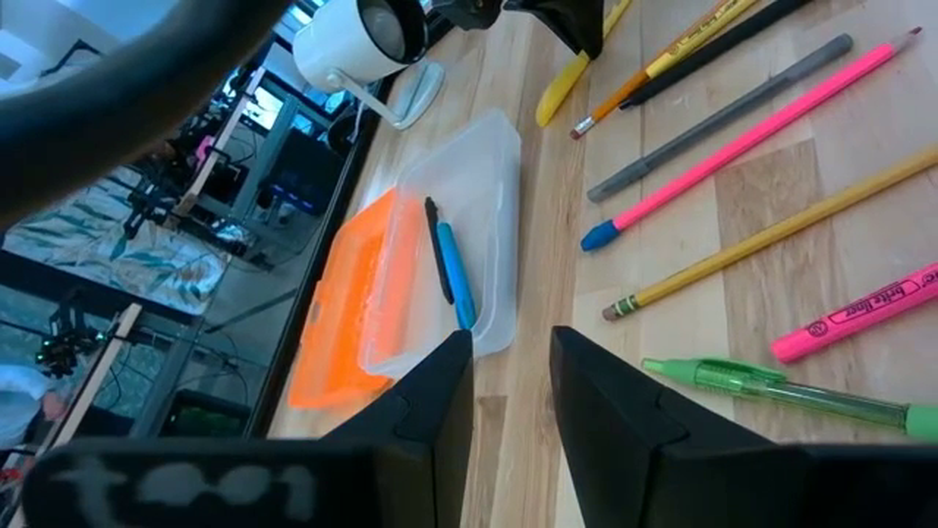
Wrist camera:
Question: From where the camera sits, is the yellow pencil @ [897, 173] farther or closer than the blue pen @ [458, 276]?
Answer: closer

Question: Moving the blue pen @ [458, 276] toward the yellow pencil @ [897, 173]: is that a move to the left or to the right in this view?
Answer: right

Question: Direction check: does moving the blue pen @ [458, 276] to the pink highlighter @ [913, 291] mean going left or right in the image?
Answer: right

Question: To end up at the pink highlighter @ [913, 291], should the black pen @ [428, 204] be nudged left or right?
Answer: right

